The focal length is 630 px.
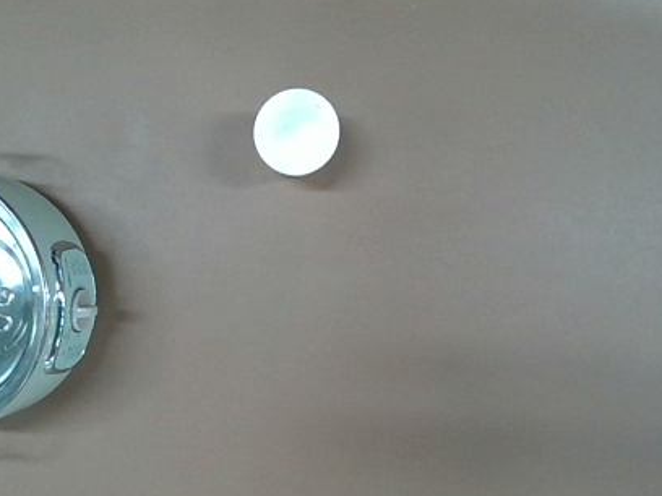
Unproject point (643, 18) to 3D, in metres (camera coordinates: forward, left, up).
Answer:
(0.687, -0.316, 0.231)

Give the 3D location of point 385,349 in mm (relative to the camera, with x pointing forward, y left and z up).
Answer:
(660, -56, -107)

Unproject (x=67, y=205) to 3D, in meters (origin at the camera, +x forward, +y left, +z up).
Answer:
(0.645, 0.276, 0.045)

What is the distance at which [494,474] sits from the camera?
0.662m

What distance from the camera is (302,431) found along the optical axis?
0.652 meters

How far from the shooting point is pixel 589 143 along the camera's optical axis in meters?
0.680

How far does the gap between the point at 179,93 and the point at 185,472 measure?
1.309 ft

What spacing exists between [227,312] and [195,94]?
0.227 metres

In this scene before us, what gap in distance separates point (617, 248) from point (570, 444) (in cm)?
21.2

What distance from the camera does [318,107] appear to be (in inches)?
23.09

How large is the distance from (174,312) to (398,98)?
0.320 meters

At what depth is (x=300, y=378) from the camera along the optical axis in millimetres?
653

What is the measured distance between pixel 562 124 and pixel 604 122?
44 mm

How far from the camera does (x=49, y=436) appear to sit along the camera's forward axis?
635mm

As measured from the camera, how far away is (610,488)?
26.34 inches

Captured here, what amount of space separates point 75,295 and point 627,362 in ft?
1.842

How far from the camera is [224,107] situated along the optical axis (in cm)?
65.8

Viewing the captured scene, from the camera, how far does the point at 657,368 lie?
0.677 meters
